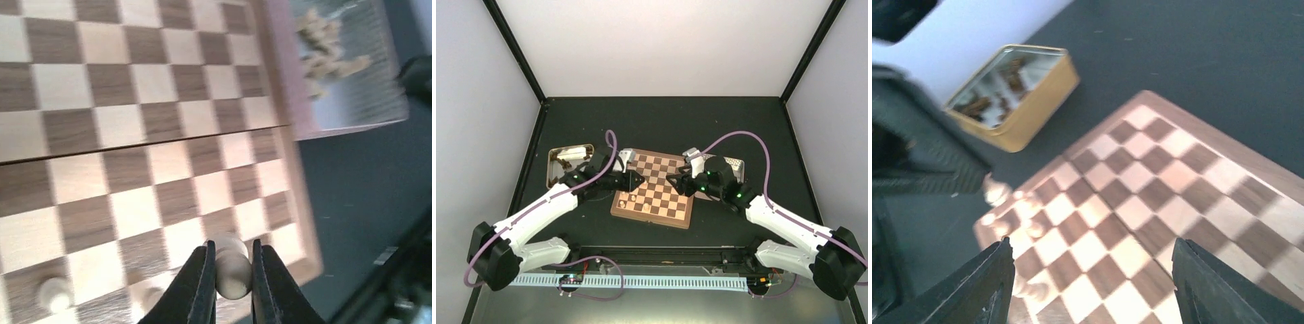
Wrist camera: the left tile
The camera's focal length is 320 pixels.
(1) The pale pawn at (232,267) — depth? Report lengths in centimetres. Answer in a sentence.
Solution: From the lens, the pale pawn at (232,267) is about 8.9 centimetres away.
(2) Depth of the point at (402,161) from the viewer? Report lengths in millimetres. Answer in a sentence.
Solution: Along the camera's viewing axis, the point at (402,161) is 448 millimetres out.
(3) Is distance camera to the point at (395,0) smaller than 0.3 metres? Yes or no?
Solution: no
